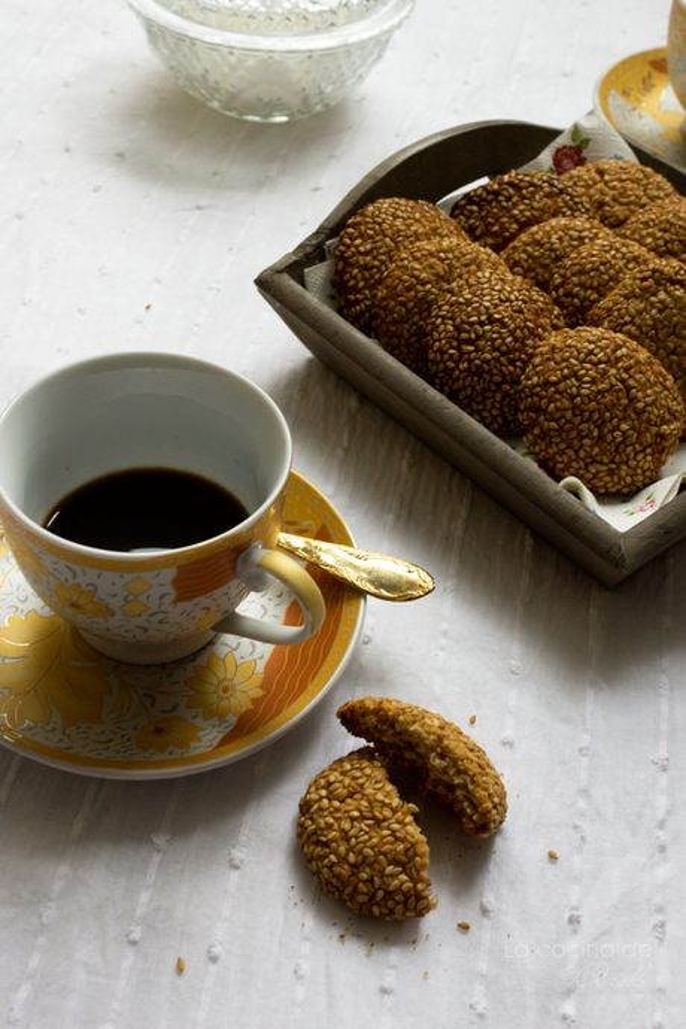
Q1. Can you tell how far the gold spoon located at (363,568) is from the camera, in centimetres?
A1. 44.6 centimetres

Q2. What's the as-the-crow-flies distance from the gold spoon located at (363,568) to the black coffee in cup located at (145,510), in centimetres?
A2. 7.1 centimetres

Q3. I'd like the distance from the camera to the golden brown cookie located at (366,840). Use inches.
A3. 15.4 inches

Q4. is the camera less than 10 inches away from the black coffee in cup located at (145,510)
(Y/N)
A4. N

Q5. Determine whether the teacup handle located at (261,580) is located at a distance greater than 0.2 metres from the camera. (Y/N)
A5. Y

